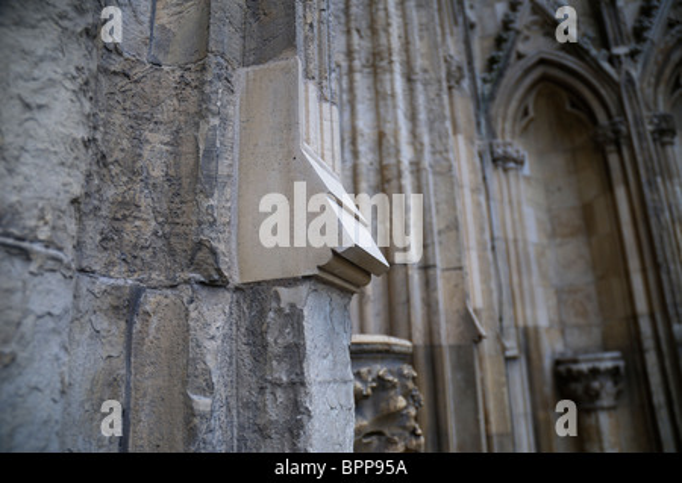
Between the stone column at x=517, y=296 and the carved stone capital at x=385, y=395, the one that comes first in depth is the carved stone capital.
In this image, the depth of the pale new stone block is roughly 1.42 m.
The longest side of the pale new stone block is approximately 0.40 m.
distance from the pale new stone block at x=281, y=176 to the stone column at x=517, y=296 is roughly 2.93 m
